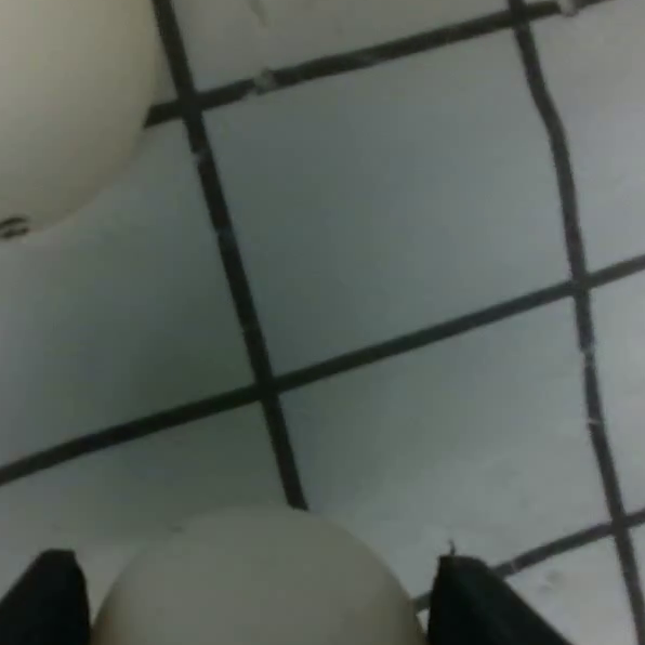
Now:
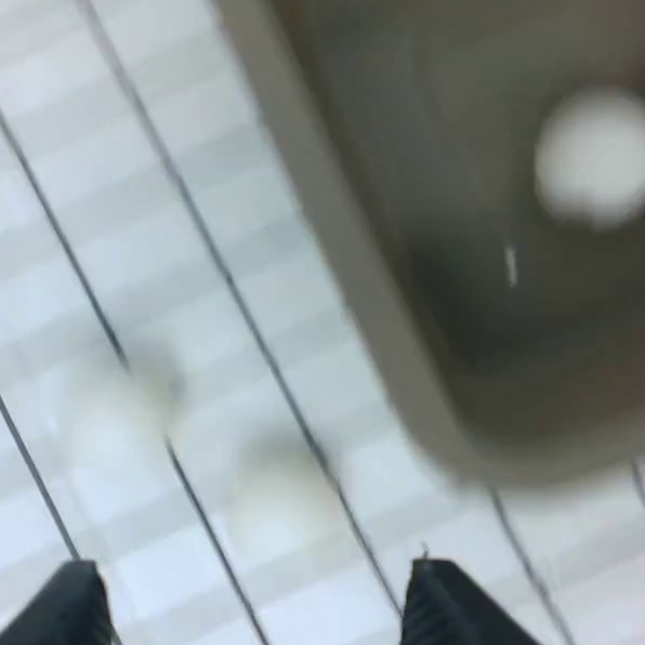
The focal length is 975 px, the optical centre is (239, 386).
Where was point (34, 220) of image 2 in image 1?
out of view
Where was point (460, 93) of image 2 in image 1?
out of view
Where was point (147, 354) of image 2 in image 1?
out of view
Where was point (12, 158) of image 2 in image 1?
out of view
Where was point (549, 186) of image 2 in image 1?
out of view
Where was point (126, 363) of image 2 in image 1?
out of view
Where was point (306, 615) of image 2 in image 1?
out of view
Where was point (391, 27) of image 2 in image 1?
out of view
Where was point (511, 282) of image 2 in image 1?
out of view
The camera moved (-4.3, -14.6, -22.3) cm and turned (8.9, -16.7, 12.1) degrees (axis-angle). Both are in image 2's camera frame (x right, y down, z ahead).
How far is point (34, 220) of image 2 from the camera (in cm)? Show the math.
Same point in image 1: out of view, so can't triangulate
Depth ≈ 38.4 cm
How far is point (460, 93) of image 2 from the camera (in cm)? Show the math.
Same point in image 1: out of view, so can't triangulate
Depth ≈ 37.2 cm
